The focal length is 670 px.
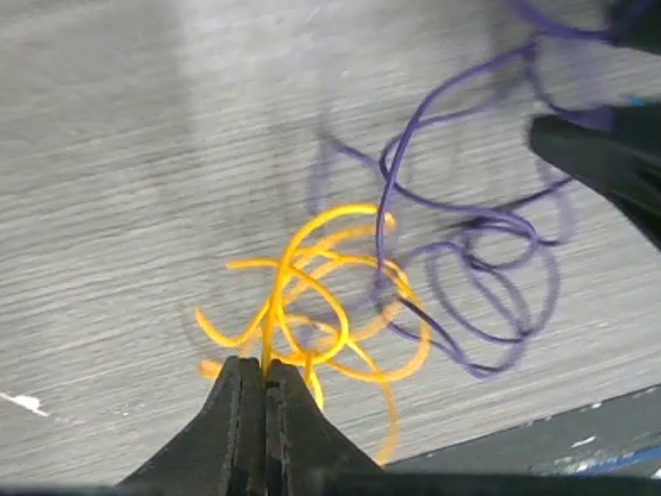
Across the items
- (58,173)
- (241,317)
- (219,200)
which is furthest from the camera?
(241,317)

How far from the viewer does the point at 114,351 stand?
0.719ft

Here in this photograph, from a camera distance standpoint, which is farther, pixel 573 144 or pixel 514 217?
pixel 514 217

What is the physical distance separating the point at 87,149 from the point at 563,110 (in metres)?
0.147

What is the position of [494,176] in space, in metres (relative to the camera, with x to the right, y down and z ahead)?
(0.054, -0.023, 0.228)

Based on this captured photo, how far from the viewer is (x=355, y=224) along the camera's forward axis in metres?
0.221

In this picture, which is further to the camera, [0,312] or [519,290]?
[519,290]

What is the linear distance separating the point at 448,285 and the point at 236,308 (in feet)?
0.264

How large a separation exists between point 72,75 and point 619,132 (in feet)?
0.435

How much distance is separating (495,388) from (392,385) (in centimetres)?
5.4

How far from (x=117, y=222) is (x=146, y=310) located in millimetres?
35

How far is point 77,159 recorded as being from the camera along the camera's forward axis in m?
0.177

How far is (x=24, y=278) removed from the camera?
192 mm

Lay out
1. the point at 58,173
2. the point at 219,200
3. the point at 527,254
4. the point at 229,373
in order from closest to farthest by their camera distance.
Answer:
the point at 229,373
the point at 58,173
the point at 219,200
the point at 527,254

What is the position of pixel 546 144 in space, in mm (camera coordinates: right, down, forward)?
(59, -28, 190)

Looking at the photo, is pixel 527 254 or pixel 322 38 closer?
pixel 322 38

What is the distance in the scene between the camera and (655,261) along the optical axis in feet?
0.924

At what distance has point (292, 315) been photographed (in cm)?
23.5

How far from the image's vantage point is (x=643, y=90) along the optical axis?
22.6 cm

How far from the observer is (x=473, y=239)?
24.2cm

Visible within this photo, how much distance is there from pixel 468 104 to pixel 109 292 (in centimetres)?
12.5

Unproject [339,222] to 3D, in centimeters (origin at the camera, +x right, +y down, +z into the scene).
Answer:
(0.3, -0.8, 21.8)

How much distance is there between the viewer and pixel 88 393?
22.7 centimetres
